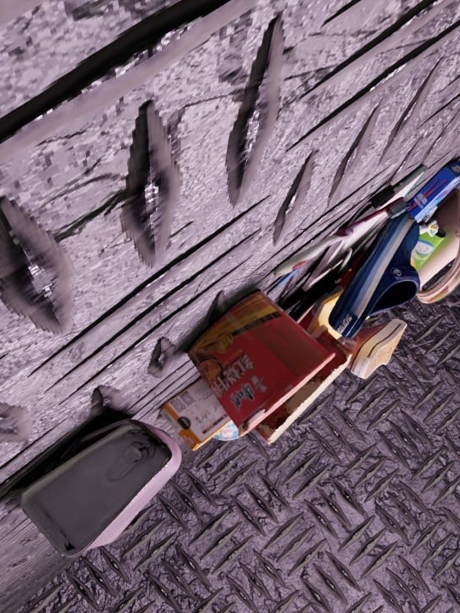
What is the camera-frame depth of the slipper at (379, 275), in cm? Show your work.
Edges: (419, 224), (343, 337)
Real span parallel to the image plane ≈ 18.8 cm
Span in pixels = √((419 − 343)² + (337 − 224)²) = 136 px
Focal length ≈ 780 px
Depth = focal length × real span ÷ span in pixels = 780 × 18.8 ÷ 136 = 107.8 cm
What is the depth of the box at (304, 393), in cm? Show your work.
Edges: (338, 339), (269, 442)
Real span parallel to the image plane ≈ 17.3 cm
Span in pixels = √((338 − 269)² + (442 − 339)²) = 124 px
Depth = focal length × real span ÷ span in pixels = 780 × 17.3 ÷ 124 = 108.8 cm
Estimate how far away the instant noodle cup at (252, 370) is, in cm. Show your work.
Edges: (230, 420), (317, 340)
Real span parallel to the image plane ≈ 12.9 cm
Span in pixels = √((317 − 230)² + (420 − 340)²) = 118 px
Depth = focal length × real span ÷ span in pixels = 780 × 12.9 ÷ 118 = 85.3 cm
